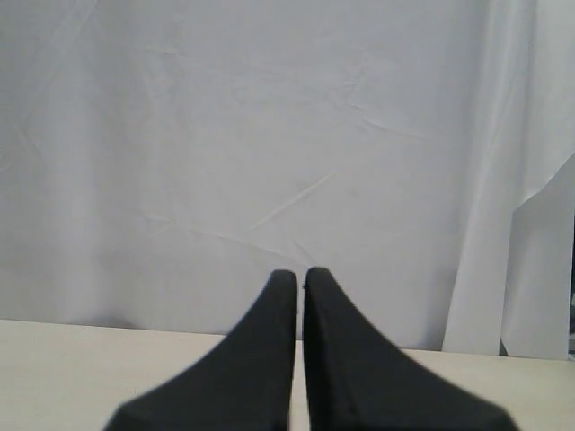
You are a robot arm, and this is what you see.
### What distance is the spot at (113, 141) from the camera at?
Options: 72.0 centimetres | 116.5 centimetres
72.0 centimetres

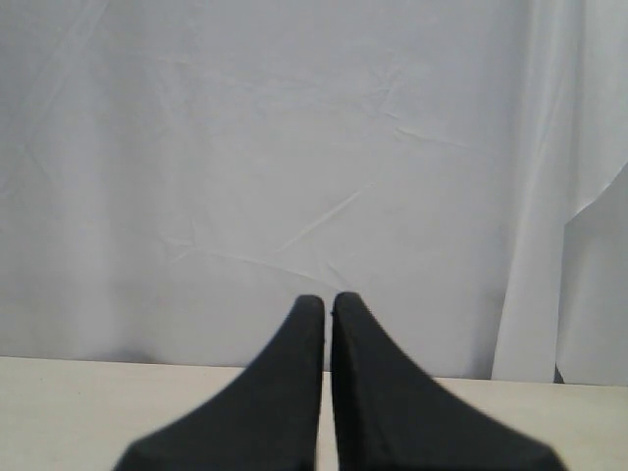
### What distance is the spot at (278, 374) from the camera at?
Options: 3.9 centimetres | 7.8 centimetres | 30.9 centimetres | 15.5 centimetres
7.8 centimetres

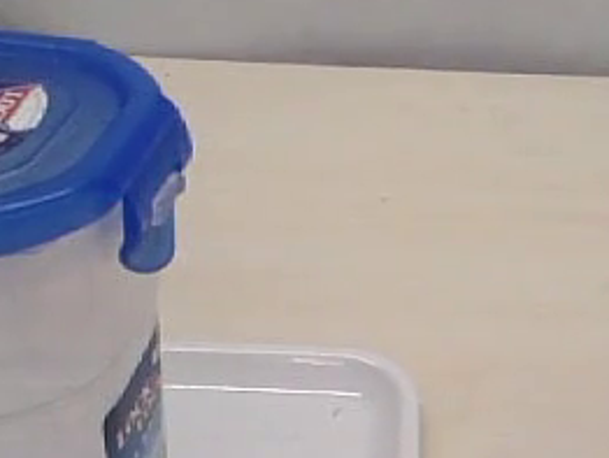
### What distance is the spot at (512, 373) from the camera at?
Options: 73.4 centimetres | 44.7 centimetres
44.7 centimetres

